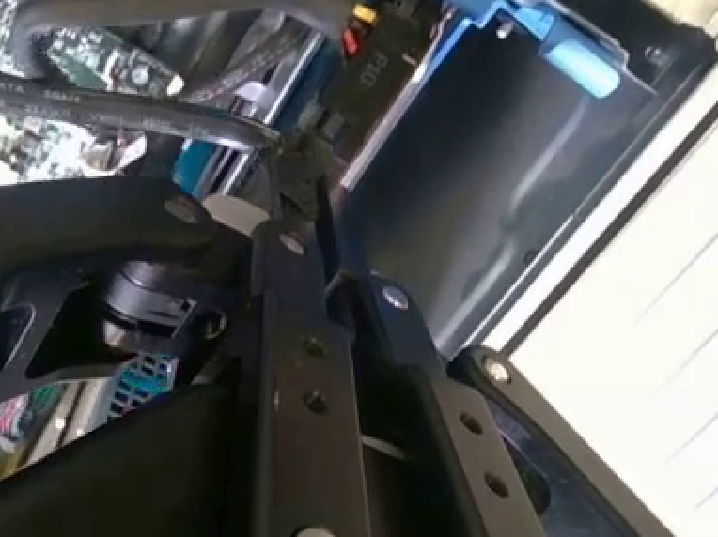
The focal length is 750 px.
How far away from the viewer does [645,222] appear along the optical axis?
1.174 ft

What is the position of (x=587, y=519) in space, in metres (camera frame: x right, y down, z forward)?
(0.029, 0.032, 0.100)

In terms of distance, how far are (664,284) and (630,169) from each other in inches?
9.21

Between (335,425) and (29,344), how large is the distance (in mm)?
43

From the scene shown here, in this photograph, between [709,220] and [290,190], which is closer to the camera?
[290,190]

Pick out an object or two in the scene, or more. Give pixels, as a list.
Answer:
- dark flat wire (47,94)

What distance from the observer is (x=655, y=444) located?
1.397 ft

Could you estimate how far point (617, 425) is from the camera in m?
0.417

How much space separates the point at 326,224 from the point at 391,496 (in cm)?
5.6

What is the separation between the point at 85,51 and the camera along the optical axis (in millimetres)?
275

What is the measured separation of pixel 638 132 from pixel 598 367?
25.2 cm

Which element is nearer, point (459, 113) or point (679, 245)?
point (459, 113)

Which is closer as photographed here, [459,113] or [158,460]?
[158,460]

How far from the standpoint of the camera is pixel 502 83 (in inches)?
9.35

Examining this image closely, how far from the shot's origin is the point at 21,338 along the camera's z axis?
0.091 metres

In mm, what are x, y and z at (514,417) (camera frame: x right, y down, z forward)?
(22, 21, 109)

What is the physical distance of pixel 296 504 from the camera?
2.71 inches

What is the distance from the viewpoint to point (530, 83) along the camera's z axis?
0.224m
